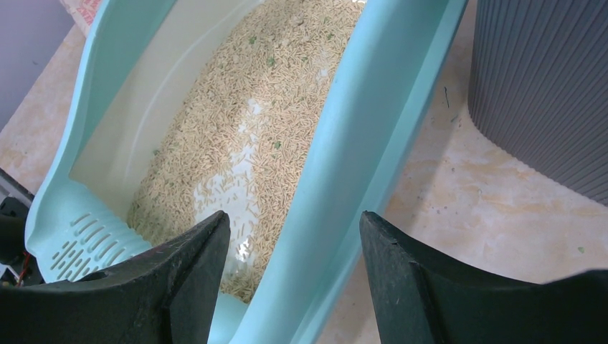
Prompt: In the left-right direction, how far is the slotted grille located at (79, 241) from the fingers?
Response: 8.2 inches left

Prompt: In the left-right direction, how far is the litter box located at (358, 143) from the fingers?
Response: 1.5 inches right

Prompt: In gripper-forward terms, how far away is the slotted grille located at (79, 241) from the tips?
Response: about 2.3 inches

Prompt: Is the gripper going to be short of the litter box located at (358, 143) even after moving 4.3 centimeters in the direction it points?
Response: yes

